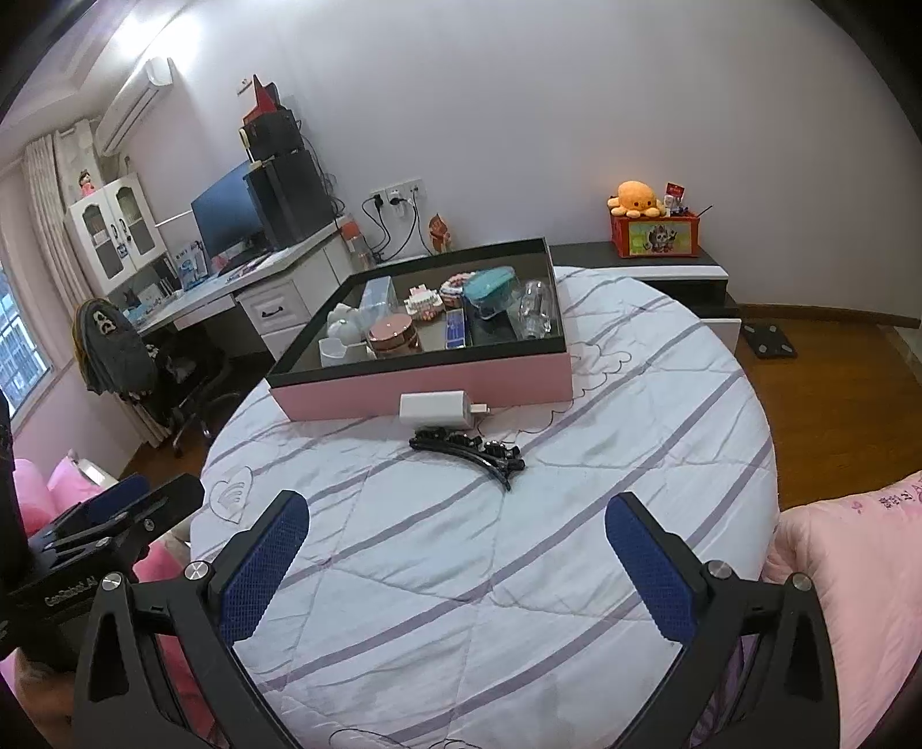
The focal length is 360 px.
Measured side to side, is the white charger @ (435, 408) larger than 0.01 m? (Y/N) Y.
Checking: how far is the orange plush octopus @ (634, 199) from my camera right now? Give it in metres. 0.980 m.
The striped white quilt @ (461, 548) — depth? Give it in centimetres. 20.2 cm.
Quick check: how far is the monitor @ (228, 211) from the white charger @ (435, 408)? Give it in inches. 69.3 in.
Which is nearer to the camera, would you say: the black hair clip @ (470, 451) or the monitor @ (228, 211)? The black hair clip.
